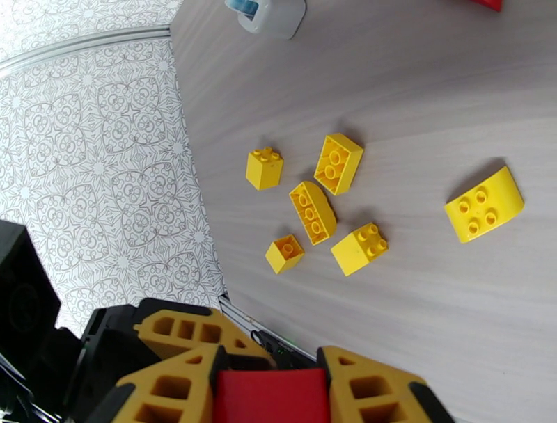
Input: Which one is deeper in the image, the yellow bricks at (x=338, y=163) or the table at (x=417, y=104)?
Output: yellow bricks
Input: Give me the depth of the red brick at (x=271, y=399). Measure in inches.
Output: 2.7
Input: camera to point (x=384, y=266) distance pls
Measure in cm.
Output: 27.0
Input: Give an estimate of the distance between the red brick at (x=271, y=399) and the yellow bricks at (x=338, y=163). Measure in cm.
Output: 21.9
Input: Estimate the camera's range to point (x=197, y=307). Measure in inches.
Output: 5.4
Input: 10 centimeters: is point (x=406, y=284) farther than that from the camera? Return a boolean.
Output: true
